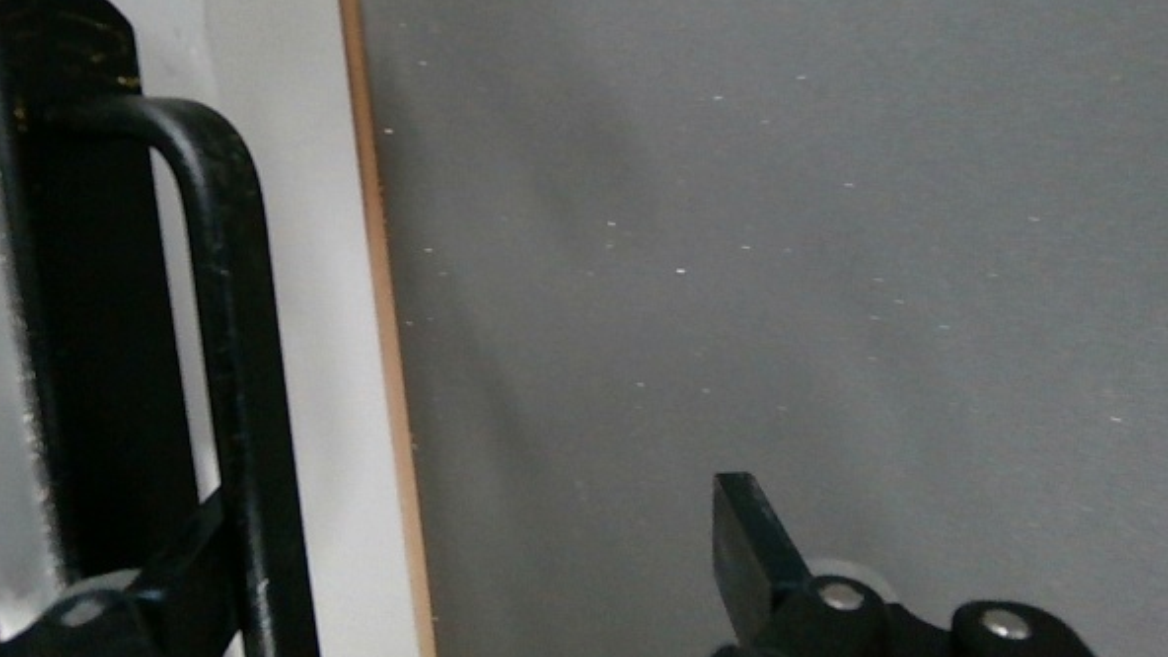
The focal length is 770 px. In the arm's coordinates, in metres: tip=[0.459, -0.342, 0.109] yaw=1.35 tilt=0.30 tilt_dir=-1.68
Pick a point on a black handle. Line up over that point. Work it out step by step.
Black handle: pixel (223, 348)
Going straight down, the gripper lands at: (610, 369)
Error right in the picture ≈ -0.023 m
Error up in the picture ≈ 0.052 m
Picture right, in the arm's axes = (cos(yaw), sin(yaw)) = (cos(1.35), sin(1.35)) = (0.219, 0.976)
Picture up, in the arm's axes = (-sin(yaw), cos(yaw)) = (-0.976, 0.219)
Move = error right · picture right + error up · picture up = -0.023 · (0.219, 0.976) + 0.052 · (-0.976, 0.219) = (-0.056, -0.011) m
Target = tip + move = (0.459, -0.342) + (-0.056, -0.011) = (0.403, -0.353) m
Length of the move = √((-0.056)² + (-0.011)²) = 0.057 m
Lined up to begin with (within 0.02 m)? 0.057 ≥ 0.02, so no
